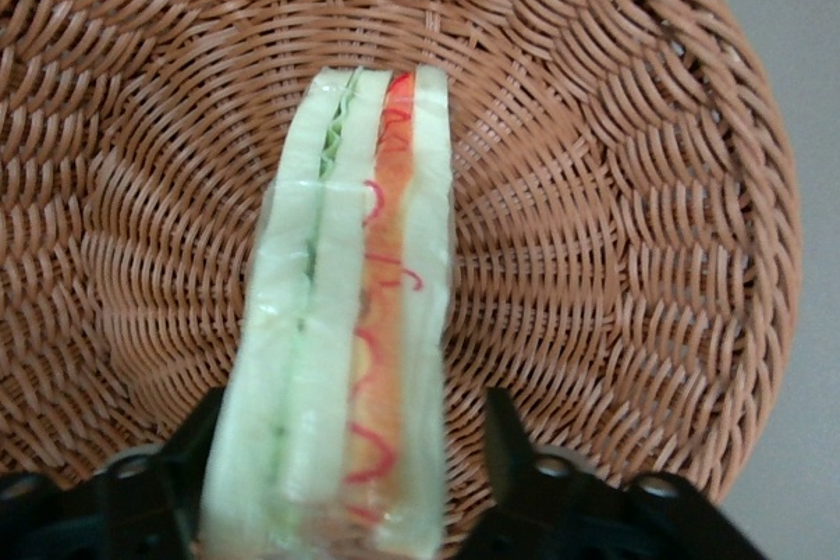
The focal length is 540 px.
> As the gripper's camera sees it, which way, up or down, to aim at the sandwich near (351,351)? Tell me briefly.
Up from the camera's view.
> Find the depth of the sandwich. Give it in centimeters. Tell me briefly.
Around 12.0 cm.
